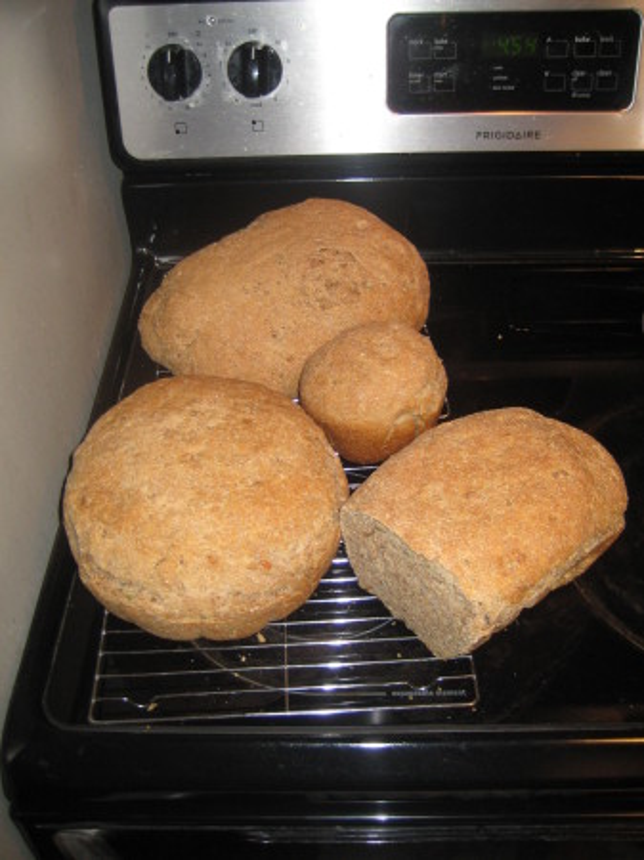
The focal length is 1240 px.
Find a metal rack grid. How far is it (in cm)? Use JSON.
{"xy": [281, 667], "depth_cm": 86.9}
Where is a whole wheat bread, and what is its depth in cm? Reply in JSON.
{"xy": [482, 522], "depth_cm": 85.0}
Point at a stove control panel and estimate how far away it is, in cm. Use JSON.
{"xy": [513, 62], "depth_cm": 103.9}
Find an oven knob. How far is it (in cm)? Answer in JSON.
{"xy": [255, 69], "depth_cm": 103.4}
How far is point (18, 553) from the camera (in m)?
0.877
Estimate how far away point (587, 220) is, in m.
1.141
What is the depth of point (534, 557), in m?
0.848
